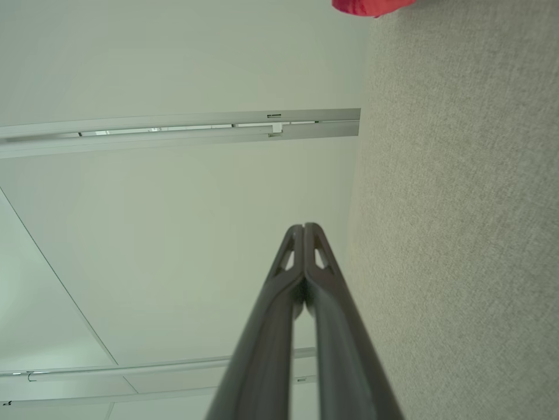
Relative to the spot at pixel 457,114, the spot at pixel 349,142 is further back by 22.1in.
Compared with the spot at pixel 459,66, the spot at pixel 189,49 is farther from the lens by 17.6in.
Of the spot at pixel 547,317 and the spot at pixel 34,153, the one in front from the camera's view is the spot at pixel 547,317.
